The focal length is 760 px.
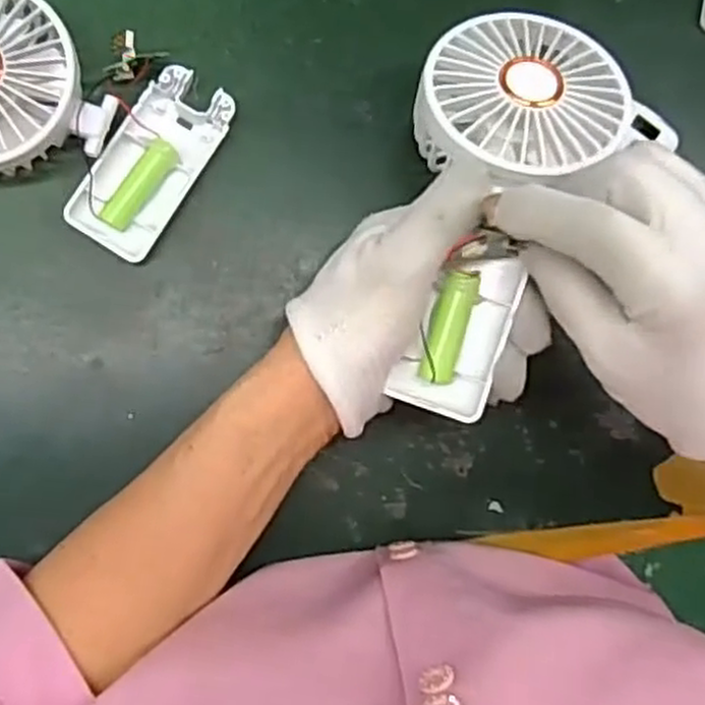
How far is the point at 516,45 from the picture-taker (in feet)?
1.113

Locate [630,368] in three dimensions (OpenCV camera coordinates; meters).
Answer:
(0.100, 0.004, 0.301)

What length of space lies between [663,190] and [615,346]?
0.059 meters

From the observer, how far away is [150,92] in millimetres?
351

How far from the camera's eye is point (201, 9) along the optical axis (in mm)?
367

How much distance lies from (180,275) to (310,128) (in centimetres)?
10.0

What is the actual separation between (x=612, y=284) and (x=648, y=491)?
0.166 meters

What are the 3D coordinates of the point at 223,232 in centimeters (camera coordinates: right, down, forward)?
(-6.6, -6.1, 37.0)

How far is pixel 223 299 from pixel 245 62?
0.122 metres

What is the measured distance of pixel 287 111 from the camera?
14.75 inches

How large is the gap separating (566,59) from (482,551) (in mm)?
229

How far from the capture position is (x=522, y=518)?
0.395m

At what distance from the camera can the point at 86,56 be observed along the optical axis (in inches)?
13.74

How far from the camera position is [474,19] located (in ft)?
1.121

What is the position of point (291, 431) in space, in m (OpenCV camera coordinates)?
(-0.027, 0.031, 0.312)

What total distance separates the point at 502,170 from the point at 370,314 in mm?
79

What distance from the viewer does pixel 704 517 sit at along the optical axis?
16.09 inches

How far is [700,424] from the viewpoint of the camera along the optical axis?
0.957ft
